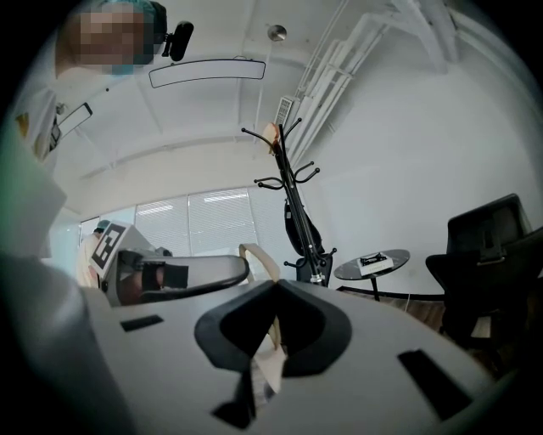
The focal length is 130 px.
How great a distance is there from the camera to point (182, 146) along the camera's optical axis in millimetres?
2174

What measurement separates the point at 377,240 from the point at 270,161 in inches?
94.55

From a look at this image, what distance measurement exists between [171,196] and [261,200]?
1629 millimetres

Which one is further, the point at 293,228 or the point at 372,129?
the point at 372,129

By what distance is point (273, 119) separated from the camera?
2.057 meters

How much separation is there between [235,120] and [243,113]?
208 millimetres

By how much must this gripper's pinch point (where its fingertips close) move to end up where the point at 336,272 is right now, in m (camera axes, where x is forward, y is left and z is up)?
(1.127, -0.665, -0.554)

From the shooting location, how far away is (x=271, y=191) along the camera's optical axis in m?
2.393

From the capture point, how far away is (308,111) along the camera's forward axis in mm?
1524

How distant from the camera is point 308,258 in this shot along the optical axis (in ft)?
1.507

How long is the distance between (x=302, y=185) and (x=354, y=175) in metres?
1.126

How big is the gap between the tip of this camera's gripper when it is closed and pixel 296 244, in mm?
415

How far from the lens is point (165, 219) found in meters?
1.759

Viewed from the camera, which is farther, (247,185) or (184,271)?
(247,185)

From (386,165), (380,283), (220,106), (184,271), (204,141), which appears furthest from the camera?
(204,141)

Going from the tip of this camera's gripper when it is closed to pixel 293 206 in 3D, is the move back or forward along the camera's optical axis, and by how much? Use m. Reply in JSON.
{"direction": "forward", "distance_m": 0.397}

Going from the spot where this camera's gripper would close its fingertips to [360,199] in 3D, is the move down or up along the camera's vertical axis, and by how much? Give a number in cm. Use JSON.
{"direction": "up", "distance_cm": 29.0}

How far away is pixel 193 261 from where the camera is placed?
9.8 centimetres

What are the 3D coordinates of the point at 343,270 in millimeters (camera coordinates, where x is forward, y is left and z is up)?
(1214, -727, -586)

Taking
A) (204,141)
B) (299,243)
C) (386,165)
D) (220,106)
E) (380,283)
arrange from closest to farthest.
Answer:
(299,243), (386,165), (380,283), (220,106), (204,141)

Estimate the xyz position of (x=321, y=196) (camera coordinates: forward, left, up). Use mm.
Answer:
(2452, -934, 381)

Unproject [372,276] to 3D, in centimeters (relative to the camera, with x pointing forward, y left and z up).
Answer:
(79.3, -75.5, -47.0)

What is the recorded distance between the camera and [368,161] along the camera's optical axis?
138.8 centimetres

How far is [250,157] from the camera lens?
2.500 meters

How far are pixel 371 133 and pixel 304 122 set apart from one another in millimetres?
984

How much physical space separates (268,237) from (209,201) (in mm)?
1186

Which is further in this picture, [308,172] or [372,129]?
[308,172]
